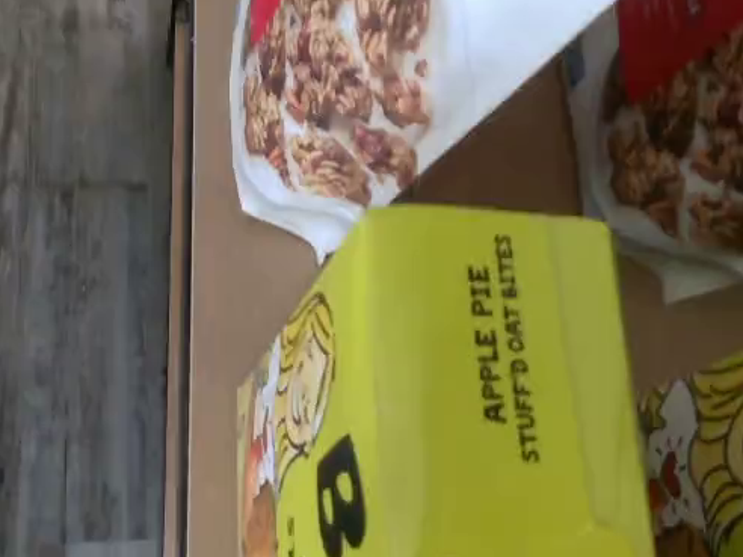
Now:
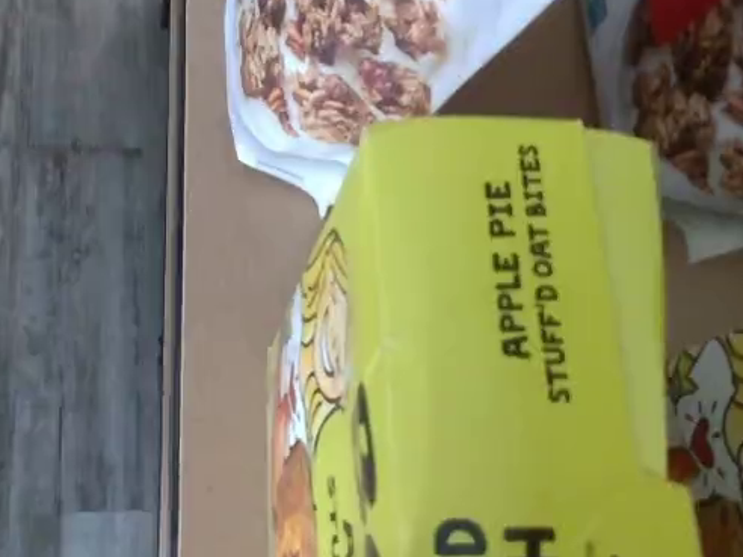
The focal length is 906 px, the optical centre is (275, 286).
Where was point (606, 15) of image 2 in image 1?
[584, 76]
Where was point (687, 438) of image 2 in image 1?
[657, 470]
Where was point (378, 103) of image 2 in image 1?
[370, 164]
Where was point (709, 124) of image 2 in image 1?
[677, 178]
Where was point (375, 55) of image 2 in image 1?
[366, 123]
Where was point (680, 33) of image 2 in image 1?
[650, 95]
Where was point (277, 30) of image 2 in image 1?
[277, 97]
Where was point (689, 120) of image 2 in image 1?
[659, 174]
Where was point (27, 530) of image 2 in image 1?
out of view
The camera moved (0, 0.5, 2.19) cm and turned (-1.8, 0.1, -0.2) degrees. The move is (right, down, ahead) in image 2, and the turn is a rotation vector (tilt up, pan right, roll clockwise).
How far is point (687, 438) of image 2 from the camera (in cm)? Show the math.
Match in image 1: (657, 470)
Lens distortion: small
Corrected for the turn = (657, 470) rotated by (1.8, -0.1, 0.2) degrees = (652, 442)
Disparity in x = 652 - 687 = -35 px
Pixels from centre = 652 - 275 = 377 px
Depth = (focal length * move right - pixels from centre * move ahead) / disparity = (906 * 0 - 377 * 2.19) / (-35) = (0 - 825.63) / (-35) = -825.63 / (-35) = 23.6 cm
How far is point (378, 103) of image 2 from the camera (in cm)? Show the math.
Match in image 1: (370, 164)
Lens distortion: small
Corrected for the turn = (370, 164) rotated by (1.8, -0.1, 0.2) degrees = (369, 135)
Disparity in y = 135 - 103 = 32 px
Pixels from centre = 135 - 286 = -151 px
Depth = (focal length * move down - pixels from centre * move ahead) / disparity = (906 * 0.5 - (-151) * 2.19) / 32 = (453 - (-330.69)) / 32 = 783.69 / 32 = 24.5 cm
